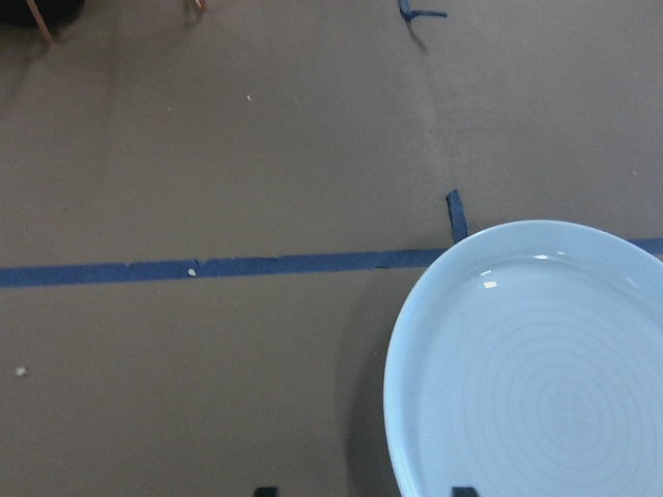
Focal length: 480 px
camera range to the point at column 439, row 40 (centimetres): 31.7
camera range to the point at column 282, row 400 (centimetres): 20.6
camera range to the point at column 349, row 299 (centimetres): 23.0
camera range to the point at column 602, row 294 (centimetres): 24.1
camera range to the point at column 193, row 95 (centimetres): 26.6
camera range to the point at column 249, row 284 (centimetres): 22.5
